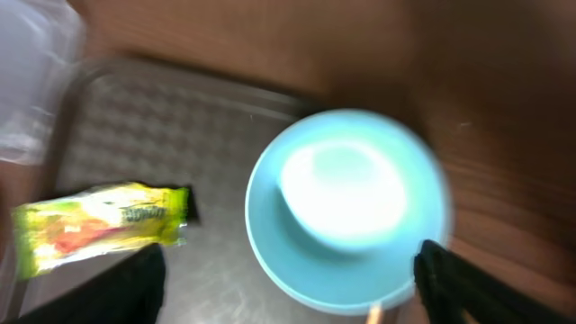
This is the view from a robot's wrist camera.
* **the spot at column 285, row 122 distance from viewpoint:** 22.7cm.
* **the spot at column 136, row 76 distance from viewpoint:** 23.6cm.
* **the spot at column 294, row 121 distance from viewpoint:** 22.7cm.
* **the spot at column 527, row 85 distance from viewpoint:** 21.8cm.
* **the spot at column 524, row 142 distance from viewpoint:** 21.7cm.
